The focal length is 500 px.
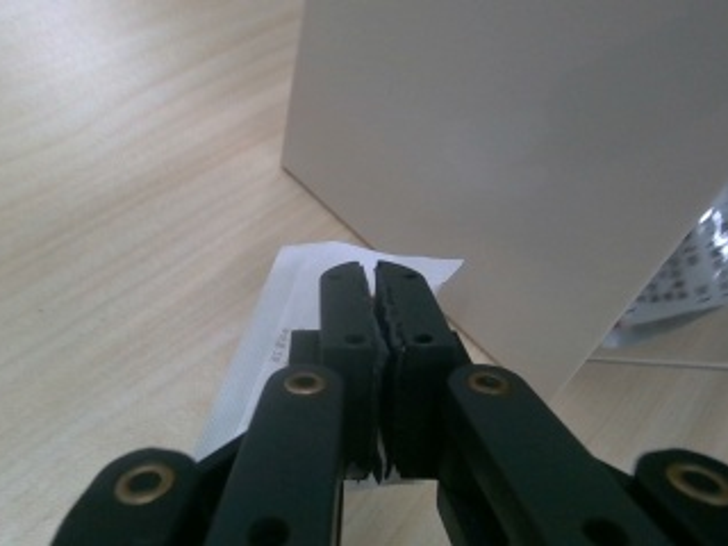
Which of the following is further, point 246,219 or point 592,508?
point 246,219

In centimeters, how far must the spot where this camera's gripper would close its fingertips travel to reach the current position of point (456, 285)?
5.2

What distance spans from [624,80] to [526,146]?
24mm

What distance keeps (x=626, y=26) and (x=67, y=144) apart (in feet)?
0.555

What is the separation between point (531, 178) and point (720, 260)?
0.046 metres

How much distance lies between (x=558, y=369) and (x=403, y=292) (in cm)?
7.5

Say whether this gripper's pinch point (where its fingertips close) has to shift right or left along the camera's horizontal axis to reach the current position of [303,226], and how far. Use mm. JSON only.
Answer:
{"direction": "left", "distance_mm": 21}

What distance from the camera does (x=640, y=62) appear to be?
3.63 inches

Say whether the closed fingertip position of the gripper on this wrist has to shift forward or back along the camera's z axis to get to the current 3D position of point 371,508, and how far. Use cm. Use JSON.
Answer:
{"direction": "forward", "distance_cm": 2.1}

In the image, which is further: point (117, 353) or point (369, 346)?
point (117, 353)

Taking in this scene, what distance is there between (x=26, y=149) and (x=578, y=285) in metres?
0.179

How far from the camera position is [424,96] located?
12.7 centimetres

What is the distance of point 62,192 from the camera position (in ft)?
0.514

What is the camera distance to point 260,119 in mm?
196

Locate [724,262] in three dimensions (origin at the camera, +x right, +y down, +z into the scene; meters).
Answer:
(0.082, -0.002, 0.120)

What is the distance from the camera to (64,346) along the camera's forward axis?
133mm

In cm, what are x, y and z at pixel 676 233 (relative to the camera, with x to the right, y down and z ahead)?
(6.2, -0.8, 10.4)

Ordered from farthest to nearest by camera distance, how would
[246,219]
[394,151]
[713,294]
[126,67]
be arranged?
[126,67] > [246,219] > [394,151] > [713,294]

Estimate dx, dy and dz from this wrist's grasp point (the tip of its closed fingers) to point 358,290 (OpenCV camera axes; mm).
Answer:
(-1, -4, -16)

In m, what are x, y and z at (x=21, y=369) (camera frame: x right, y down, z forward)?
(-0.094, 0.027, 0.127)

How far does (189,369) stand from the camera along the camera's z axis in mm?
140

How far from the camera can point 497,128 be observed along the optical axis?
0.389ft

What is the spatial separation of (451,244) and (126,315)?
0.099m

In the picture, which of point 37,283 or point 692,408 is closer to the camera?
point 37,283

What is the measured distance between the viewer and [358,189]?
0.537ft

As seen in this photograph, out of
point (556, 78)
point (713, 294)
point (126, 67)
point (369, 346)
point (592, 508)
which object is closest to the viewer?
point (592, 508)

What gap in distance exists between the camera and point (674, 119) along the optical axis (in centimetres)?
9.4
